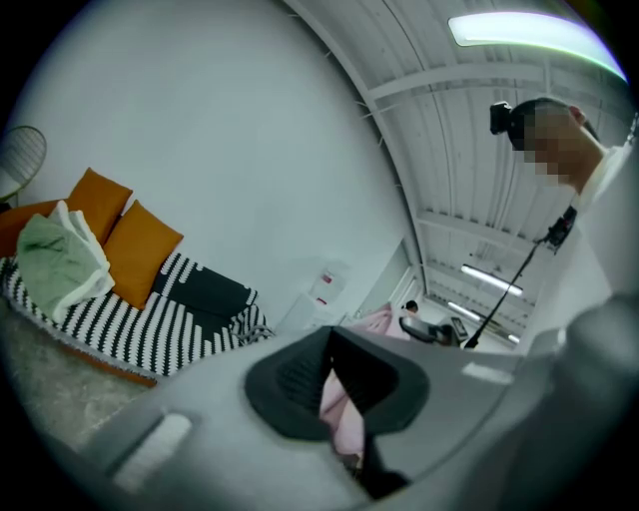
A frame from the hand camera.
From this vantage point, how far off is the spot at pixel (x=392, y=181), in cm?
221.7cm

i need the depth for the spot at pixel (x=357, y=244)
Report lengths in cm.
214.3cm

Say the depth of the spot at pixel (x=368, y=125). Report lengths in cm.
159.8cm

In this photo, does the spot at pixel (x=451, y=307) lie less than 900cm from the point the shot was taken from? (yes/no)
yes

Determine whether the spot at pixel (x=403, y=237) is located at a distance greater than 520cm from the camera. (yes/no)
no

